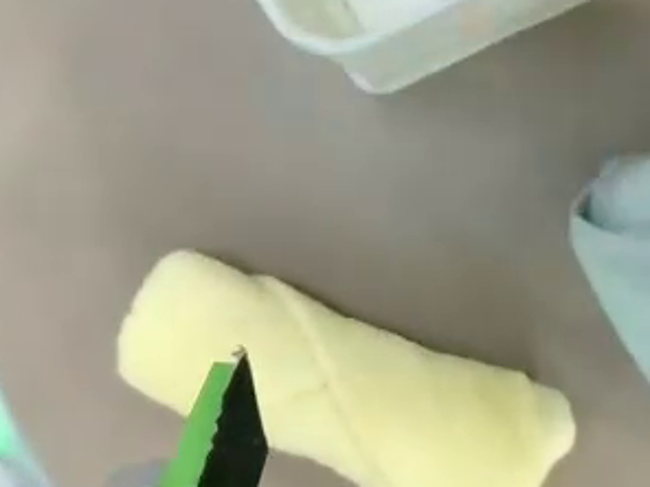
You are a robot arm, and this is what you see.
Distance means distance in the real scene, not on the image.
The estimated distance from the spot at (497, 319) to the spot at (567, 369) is 4.9 cm.
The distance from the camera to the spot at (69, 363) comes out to 48.7 cm.
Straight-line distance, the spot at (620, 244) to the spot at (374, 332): 14.0 cm.
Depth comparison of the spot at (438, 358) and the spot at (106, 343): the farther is the spot at (106, 343).
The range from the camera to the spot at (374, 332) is 40.8 cm.
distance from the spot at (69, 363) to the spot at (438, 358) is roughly 23.6 cm
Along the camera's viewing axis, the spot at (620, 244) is 31.9 cm out.
